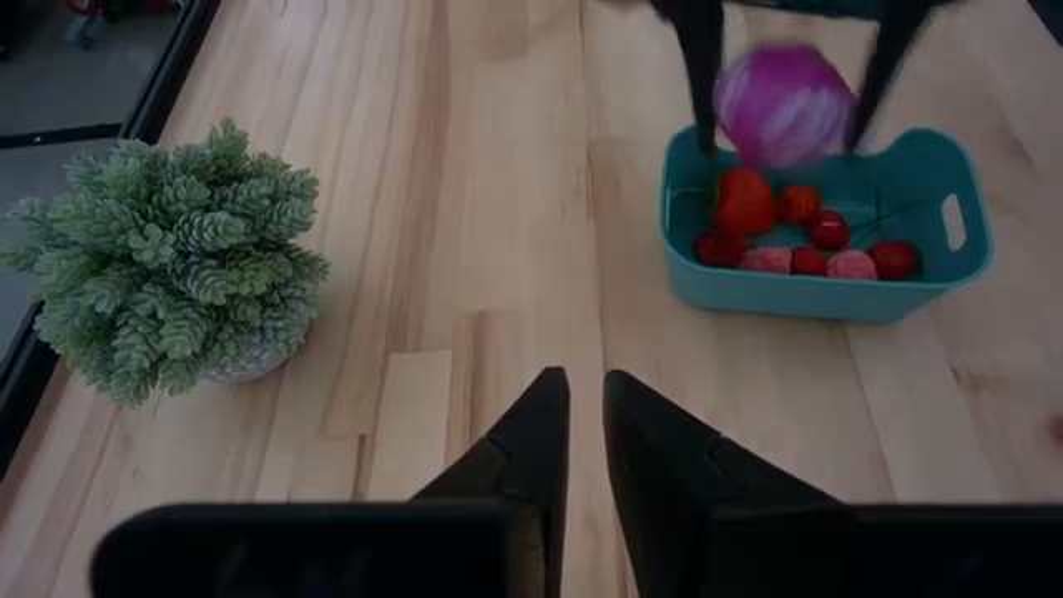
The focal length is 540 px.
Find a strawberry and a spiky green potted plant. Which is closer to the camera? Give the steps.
Strawberry: at (743, 216), depth ≈ 32.0 cm
Spiky green potted plant: at (183, 281), depth ≈ 25.0 cm
Compare the depths: 25.0 < 32.0
Closer: spiky green potted plant
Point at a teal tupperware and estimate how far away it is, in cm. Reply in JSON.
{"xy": [891, 188], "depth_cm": 31.3}
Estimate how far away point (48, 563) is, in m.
0.30
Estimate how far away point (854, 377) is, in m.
0.29
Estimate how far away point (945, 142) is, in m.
0.28
